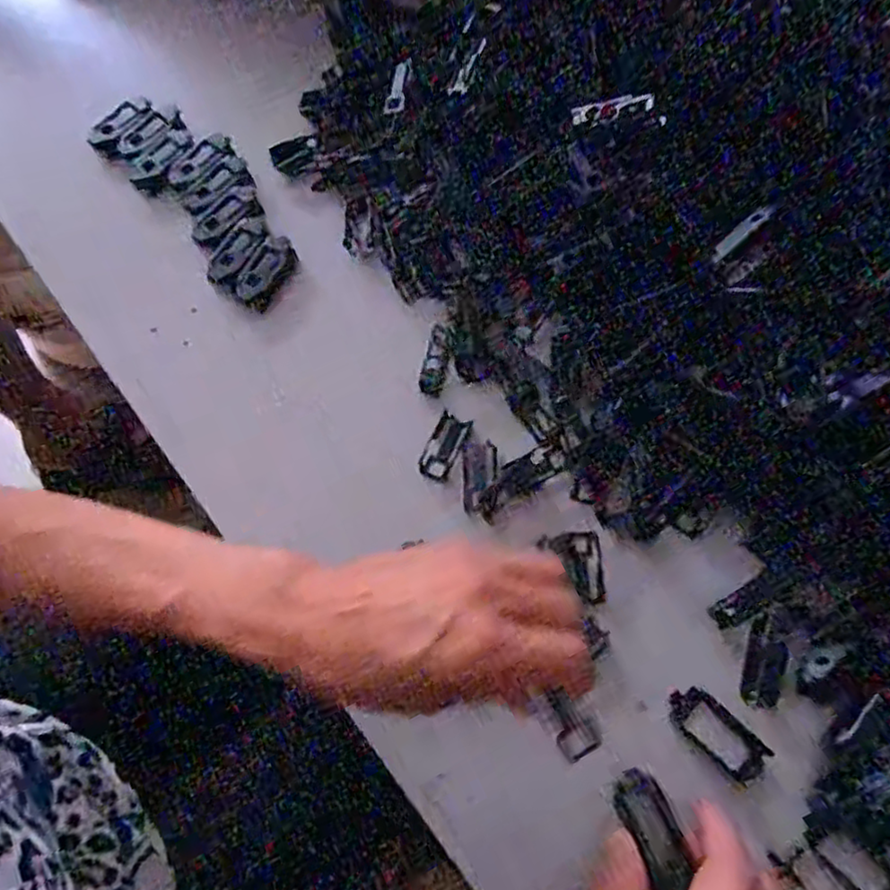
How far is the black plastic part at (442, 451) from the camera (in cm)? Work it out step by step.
Edges: (458, 419), (426, 478)
Physical size ≈ 3.9 cm
Size in the image = √((458 - 426)² + (478 - 419)²) = 67 px
Focal length ≈ 690 px
Distance = focal length · physical size / size in the image = 690 · 3.9 / 67 = 40.2 cm
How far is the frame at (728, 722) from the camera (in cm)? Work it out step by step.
Edges: (671, 692), (761, 774)
Physical size ≈ 6.0 cm
Size in the image = √((761 - 671)² + (774 - 692)²) = 122 px
Distance = focal length · physical size / size in the image = 690 · 6.0 / 122 = 33.9 cm
